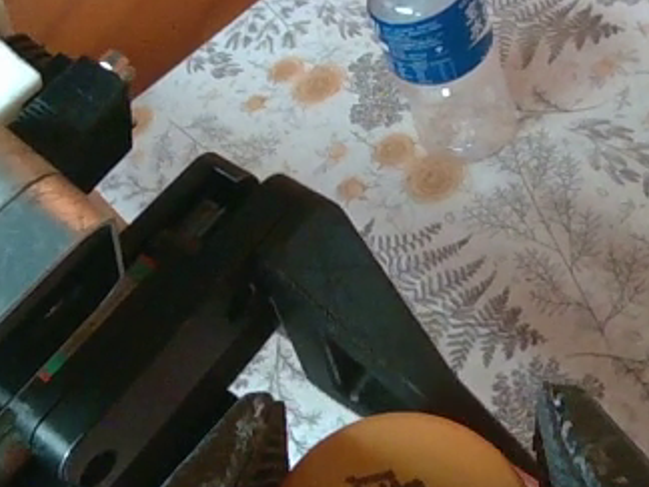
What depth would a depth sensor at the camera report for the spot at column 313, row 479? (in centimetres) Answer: The spot at column 313, row 479 sits about 8.5 cm away.
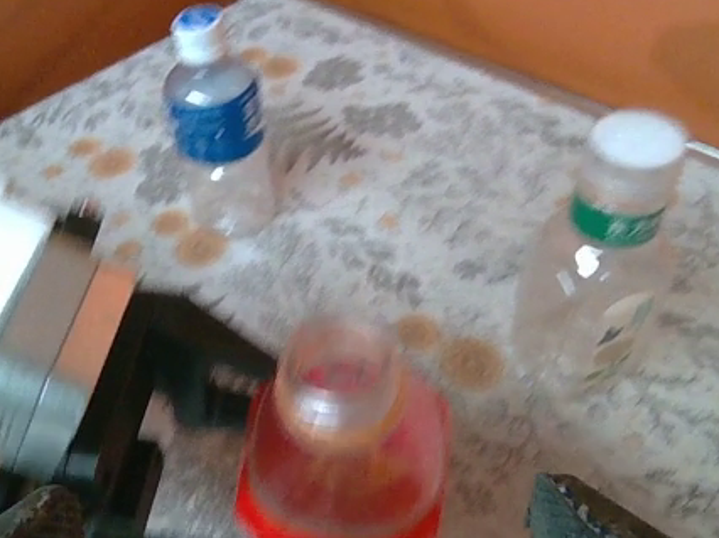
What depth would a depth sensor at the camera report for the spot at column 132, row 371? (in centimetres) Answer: The spot at column 132, row 371 sits about 19.7 cm away.
